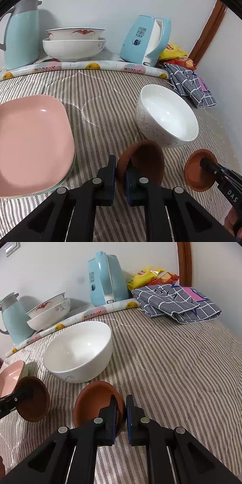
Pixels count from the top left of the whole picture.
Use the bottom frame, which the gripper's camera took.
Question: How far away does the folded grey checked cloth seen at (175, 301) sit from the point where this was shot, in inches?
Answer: It's roughly 10.5 in from the lens.

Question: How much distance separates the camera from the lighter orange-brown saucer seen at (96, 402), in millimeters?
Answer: The lighter orange-brown saucer seen at (96, 402) sits about 121 mm away.

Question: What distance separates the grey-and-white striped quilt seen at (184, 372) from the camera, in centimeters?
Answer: It's about 17.0 cm away.

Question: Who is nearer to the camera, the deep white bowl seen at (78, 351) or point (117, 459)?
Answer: Closer: point (117, 459)

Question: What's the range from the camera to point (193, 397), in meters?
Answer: 0.139 m.

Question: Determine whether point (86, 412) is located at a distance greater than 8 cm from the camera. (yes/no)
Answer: Yes.

